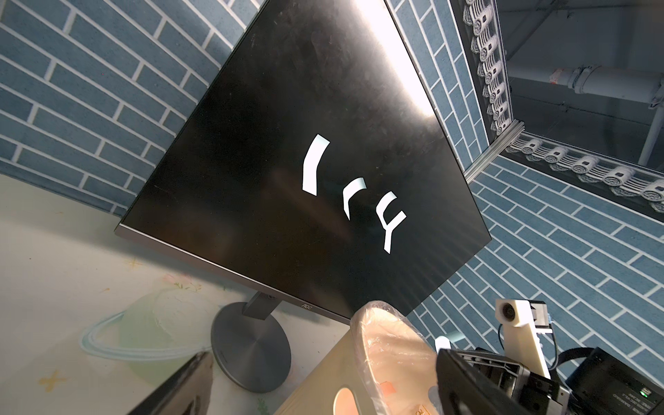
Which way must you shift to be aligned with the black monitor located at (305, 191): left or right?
Left.
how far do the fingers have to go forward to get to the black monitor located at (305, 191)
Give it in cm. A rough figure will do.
23 centimetres.
